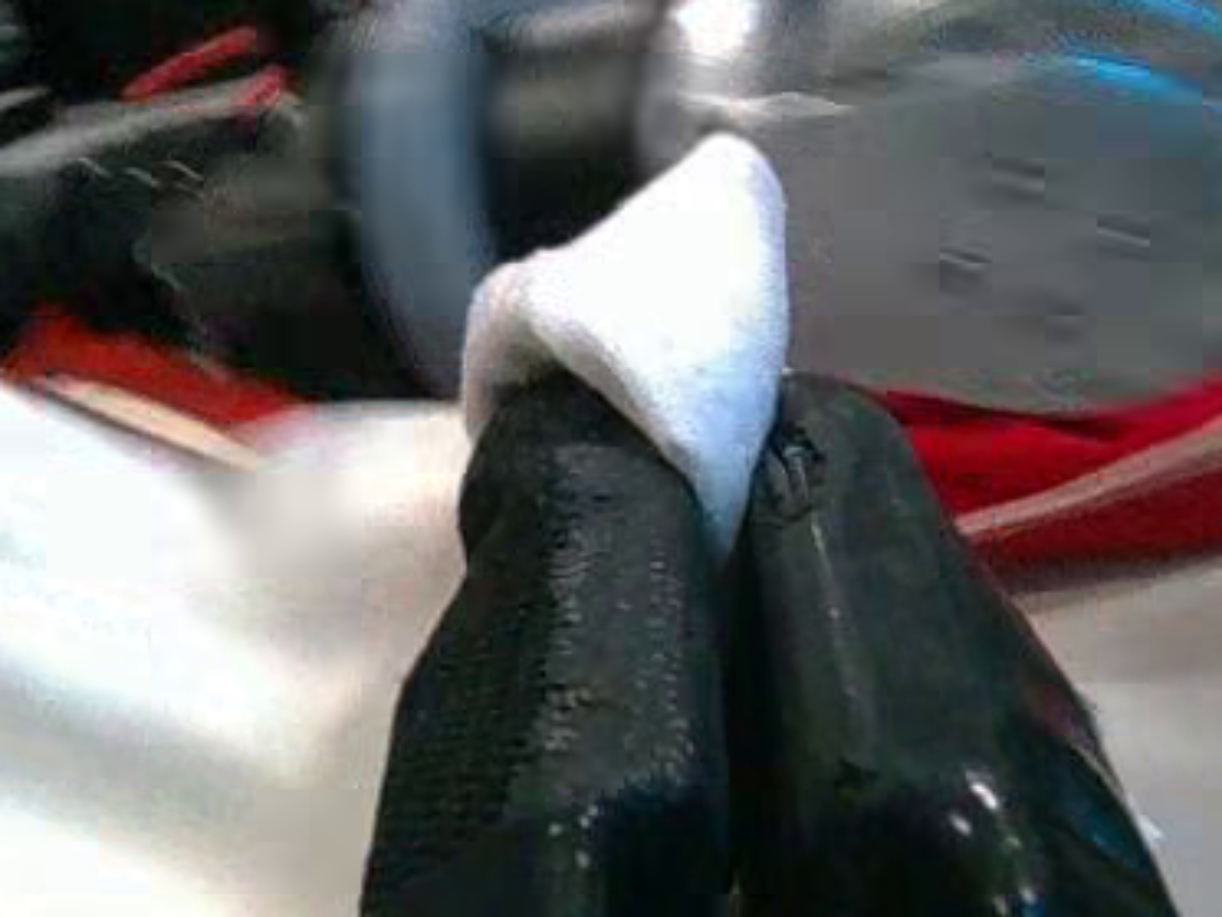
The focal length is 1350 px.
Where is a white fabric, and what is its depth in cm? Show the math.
Pixel: (661, 307)
Opposite edges: (536, 253), (780, 367)
Apparent span = √((780 - 536)² + (367 - 253)²) = 269 px
Actual span ≈ 1.7 cm
Depth = focal length · actual span / apparent span = 1350 · 1.7 / 269 = 8.5 cm
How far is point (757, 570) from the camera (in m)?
0.069
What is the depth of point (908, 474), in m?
0.074
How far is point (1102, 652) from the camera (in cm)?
33.1
